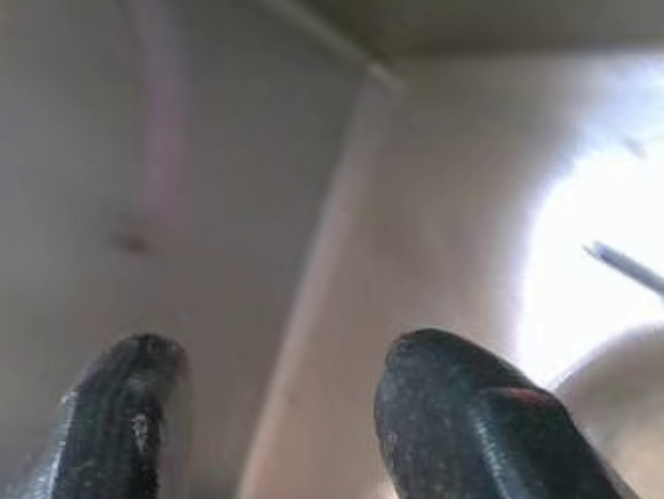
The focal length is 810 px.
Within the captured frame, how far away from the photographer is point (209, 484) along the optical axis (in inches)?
16.74

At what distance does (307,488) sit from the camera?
0.412m

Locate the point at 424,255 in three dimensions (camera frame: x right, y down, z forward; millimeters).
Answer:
(44, 3, 406)

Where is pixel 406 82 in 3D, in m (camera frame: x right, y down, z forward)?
(0.038, -0.089, 0.440)

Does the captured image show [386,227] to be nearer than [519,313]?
No

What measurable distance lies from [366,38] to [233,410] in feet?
0.687

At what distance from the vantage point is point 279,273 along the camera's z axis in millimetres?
439

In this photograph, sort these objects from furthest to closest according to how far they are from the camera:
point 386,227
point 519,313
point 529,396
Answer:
point 386,227, point 519,313, point 529,396

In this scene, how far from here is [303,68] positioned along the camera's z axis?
1.405 ft

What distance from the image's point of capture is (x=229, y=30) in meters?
0.391

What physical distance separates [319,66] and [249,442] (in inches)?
8.26

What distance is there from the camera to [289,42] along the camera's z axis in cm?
41.8

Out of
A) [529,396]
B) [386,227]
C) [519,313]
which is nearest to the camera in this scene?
[529,396]

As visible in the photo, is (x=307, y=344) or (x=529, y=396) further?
(x=307, y=344)

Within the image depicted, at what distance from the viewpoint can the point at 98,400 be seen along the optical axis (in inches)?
2.84

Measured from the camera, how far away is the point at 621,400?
0.309 meters

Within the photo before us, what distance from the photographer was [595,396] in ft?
1.015

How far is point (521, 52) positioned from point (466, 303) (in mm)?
120

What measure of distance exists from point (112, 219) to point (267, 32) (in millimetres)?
126

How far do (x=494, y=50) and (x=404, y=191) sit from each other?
8.0cm

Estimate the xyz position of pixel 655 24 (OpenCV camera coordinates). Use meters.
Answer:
(0.126, -0.088, 0.339)

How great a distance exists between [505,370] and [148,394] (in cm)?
3.6

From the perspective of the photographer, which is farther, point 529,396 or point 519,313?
point 519,313
